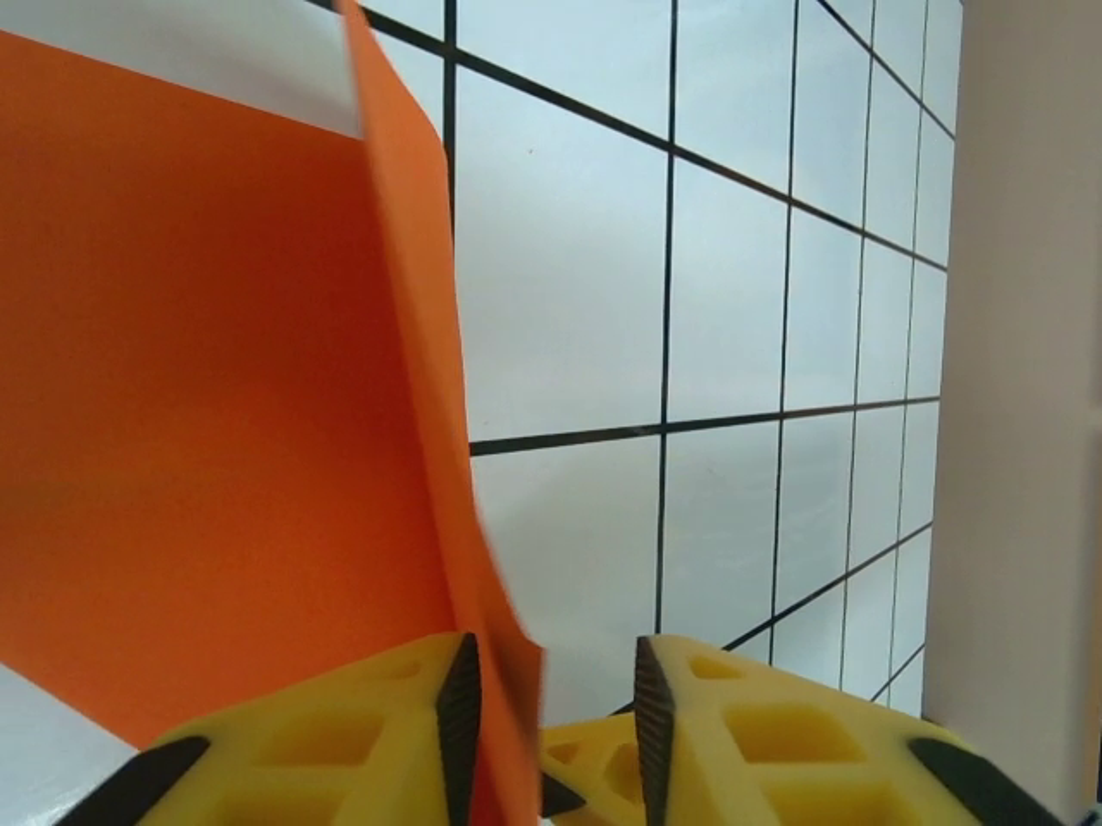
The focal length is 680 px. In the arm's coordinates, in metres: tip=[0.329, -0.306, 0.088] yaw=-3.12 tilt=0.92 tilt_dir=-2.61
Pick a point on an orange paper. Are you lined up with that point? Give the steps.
Orange paper: pixel (238, 499)
Where the gripper would land, going straight down: (281, 561)
Offset right in the image ≈ -0.009 m
Offset up in the image ≈ 0.015 m
Image right, in the arm's axes = (cos(yaw), sin(yaw)) = (cos(-3.12), sin(-3.12)) = (-1.000, -0.022)
Image up, in the arm's axes = (-sin(yaw), cos(yaw)) = (0.022, -1.000)
Move = offset right × image right + offset up × image up = -0.009 × (-1.000, -0.022) + 0.015 × (0.022, -1.000) = (0.009, -0.015) m
New position = tip + move = (0.329, -0.306) + (0.009, -0.015) = (0.338, -0.321) m
Distance to move = √(0.009² + (-0.015)²) = 0.017 m
Lined up (within 0.02 m)? 0.017 < 0.02, so yes
